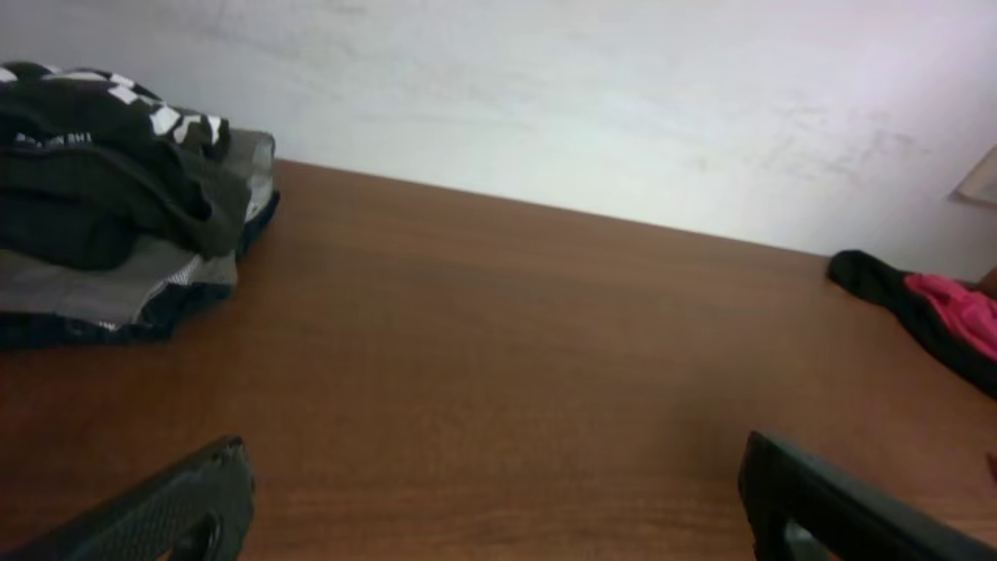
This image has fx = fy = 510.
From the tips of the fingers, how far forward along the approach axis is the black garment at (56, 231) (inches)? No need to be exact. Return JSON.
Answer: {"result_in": 8}
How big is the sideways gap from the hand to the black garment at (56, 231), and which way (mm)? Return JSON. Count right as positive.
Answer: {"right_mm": -246}
